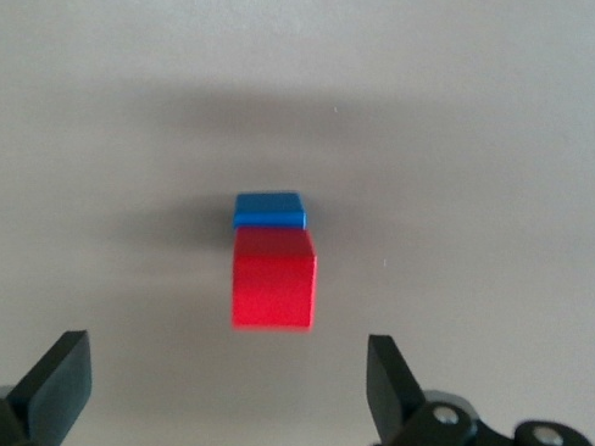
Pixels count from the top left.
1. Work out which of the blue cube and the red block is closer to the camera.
the red block
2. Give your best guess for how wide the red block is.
4.7 cm
